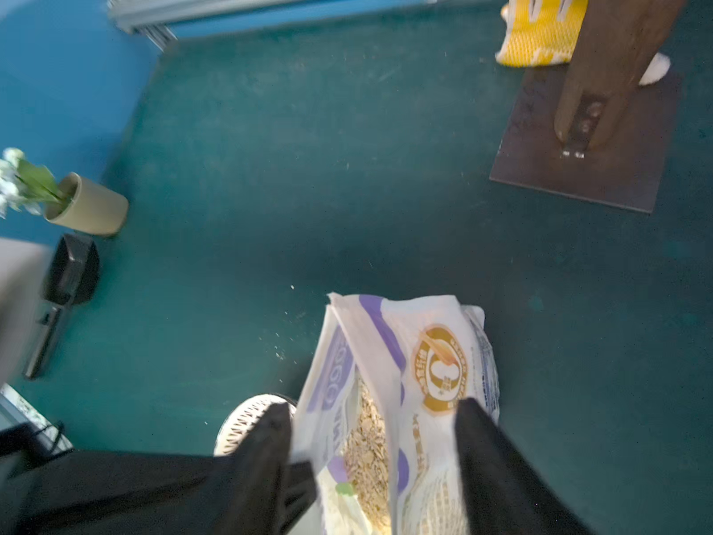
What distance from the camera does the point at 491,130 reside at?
340 mm

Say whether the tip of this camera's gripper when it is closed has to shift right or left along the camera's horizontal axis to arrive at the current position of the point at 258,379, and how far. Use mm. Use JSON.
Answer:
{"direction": "left", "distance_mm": 120}

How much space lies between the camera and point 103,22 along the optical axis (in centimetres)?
57.0

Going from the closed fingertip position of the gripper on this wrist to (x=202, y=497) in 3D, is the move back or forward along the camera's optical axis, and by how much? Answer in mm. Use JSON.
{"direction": "back", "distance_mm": 35}

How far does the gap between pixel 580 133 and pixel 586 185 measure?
0.048 metres

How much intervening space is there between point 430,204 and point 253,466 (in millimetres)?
315

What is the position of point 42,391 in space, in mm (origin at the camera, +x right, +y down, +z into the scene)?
(-508, 186, 504)

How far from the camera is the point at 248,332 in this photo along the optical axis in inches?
15.34

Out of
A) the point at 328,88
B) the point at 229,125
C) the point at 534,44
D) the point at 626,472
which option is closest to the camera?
the point at 626,472

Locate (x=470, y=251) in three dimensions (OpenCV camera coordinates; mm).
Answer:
(121, -17, 314)

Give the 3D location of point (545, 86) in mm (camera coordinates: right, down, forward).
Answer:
(214, -191, 328)

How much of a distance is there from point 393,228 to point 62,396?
0.567 m

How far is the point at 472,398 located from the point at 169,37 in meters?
0.891

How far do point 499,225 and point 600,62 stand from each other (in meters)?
0.143

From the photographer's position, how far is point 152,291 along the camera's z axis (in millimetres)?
473

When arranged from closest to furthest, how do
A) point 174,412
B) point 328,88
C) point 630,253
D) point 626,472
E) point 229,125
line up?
point 626,472 → point 630,253 → point 174,412 → point 328,88 → point 229,125

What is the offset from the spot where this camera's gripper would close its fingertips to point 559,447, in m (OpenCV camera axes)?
(0.164, 0.091, 0.151)

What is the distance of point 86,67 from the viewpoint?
0.564 metres

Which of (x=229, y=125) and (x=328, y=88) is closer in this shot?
(x=328, y=88)

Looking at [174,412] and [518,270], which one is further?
[174,412]

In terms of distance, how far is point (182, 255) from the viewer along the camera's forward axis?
18.57 inches

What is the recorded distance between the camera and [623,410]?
239 millimetres

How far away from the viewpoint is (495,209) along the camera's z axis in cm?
31.5

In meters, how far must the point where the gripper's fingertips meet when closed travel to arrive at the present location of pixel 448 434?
0.059

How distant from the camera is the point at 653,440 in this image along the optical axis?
229 millimetres

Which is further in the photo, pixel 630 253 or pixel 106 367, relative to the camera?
pixel 106 367
